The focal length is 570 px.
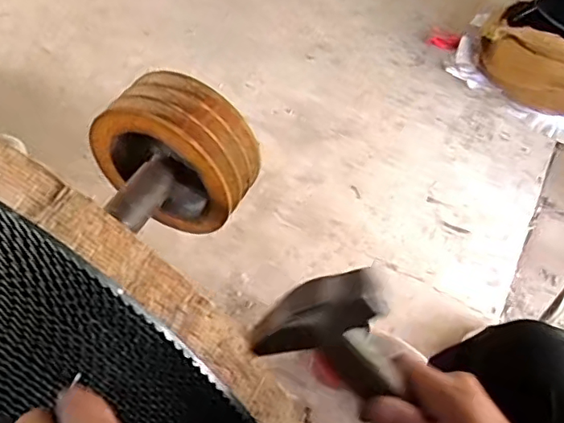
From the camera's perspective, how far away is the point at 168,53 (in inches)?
58.72

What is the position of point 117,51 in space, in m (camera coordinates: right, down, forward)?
(-0.435, -0.425, 1.525)

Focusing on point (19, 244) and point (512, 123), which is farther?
point (512, 123)

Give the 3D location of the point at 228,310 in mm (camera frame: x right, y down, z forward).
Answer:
(-96, 179, 1033)

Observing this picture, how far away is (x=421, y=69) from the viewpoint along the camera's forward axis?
4.972ft

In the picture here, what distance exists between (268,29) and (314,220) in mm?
674

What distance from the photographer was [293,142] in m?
1.347

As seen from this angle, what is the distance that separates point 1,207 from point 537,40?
1373 mm

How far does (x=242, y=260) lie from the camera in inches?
44.07

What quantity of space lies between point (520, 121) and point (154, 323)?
4.190ft

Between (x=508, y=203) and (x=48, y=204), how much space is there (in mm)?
1085

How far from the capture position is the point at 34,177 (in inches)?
13.22

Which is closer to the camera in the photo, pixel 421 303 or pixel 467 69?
pixel 421 303

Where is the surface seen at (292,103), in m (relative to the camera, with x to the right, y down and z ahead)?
(0.027, -0.272, 1.423)

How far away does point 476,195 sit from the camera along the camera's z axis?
1.230 meters

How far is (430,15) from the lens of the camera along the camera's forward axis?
1.773 m

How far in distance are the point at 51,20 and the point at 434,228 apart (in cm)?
122.5

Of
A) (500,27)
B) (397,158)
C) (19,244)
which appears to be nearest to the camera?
(19,244)

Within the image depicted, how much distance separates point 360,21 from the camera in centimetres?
168.2

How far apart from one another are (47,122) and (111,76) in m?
0.191

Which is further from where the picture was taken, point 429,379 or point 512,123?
point 512,123

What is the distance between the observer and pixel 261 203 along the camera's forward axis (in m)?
1.201

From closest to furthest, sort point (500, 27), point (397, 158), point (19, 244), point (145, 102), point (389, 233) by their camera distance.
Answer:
point (19, 244), point (145, 102), point (389, 233), point (397, 158), point (500, 27)
